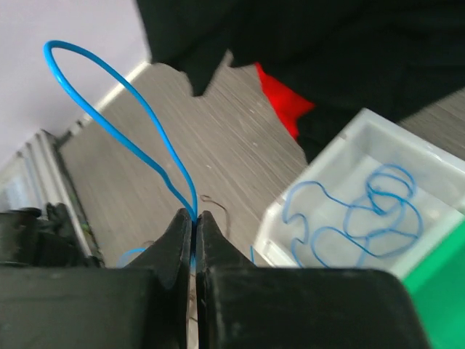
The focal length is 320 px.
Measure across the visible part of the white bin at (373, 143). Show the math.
Physical size ≈ 12.2 cm
Edges: (318, 156), (421, 259)
Apparent size = √((421 − 318)² + (259 − 156)²) = 146 px
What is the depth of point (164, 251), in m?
0.092
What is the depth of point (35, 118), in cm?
66.0
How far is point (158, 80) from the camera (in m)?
0.573
